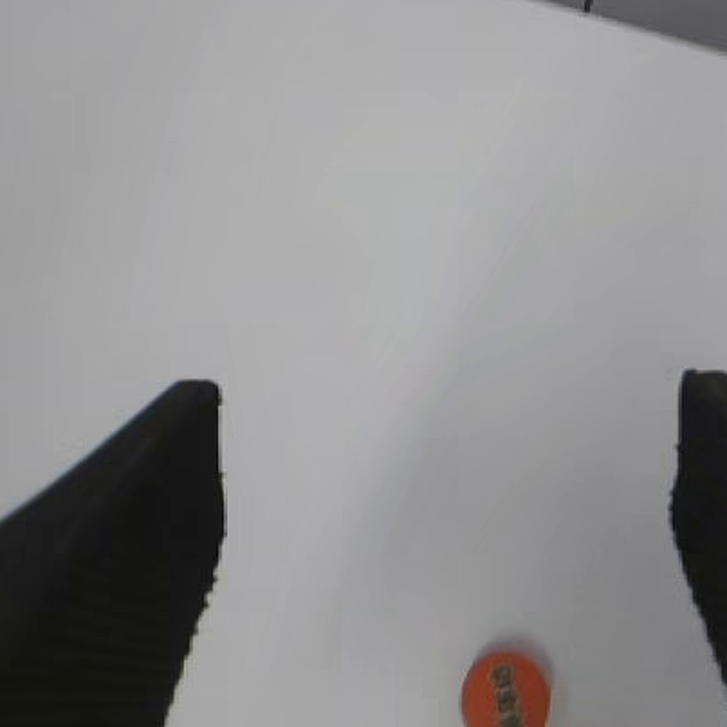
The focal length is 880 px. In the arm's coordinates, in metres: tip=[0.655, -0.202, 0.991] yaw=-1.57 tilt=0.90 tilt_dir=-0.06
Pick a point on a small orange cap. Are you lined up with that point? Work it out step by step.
Small orange cap: at (504, 690)
Where the gripper would land, going straight down: (397, 612)
Gap right in the picture: about 0.036 m
Gap up in the picture: about -0.025 m
Picture right, in the arm's axes = (cos(yaw), sin(yaw)) = (cos(-1.57), sin(-1.57)) = (0.001, -1.000)
Picture up, in the arm's axes = (-sin(yaw), cos(yaw)) = (1.000, 0.001)
Move = gap right * picture right + gap up * picture up = 0.036 * (0.001, -1.000) + (-0.025) * (1.000, 0.001) = (-0.025, -0.036) m
Target = tip + move = (0.655, -0.202) + (-0.025, -0.036) = (0.630, -0.238) m
Length of the move = sqrt((-0.025)^2 + (-0.036)^2) = 0.044 m
Lined up (within 0.02 m)? 0.044 >= 0.02, so no
